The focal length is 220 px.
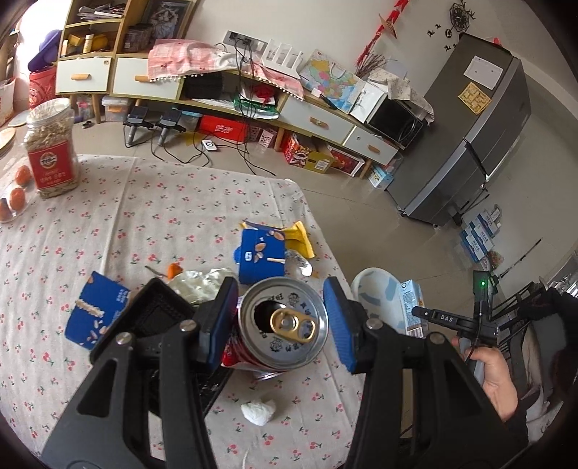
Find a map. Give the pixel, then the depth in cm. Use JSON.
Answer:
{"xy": [331, 77], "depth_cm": 115.8}

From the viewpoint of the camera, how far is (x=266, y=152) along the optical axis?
1.275 metres

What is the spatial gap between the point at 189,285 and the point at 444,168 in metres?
1.717

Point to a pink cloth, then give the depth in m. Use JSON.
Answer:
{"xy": [188, 58], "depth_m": 0.741}

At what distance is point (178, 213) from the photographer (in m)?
0.340

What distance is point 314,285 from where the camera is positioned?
0.364 m

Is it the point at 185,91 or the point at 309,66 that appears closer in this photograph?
the point at 185,91

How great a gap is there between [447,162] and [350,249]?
1.066 m

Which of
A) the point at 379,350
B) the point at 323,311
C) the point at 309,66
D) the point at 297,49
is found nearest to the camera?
the point at 379,350

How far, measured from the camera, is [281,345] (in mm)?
93

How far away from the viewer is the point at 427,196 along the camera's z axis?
1.394 meters

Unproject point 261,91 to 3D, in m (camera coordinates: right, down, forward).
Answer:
(-0.100, -0.745, 1.058)

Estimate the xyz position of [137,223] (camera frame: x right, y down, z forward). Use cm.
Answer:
(-21.9, -0.5, 29.2)

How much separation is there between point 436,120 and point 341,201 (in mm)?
1085

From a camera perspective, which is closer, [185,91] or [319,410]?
[319,410]

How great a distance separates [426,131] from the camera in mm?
1349

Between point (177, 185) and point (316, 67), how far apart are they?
1.246 meters

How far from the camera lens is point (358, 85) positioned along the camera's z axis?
1.195 meters

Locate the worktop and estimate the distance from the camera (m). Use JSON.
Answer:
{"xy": [144, 201], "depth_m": 0.321}

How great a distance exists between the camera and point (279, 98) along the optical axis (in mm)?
1069
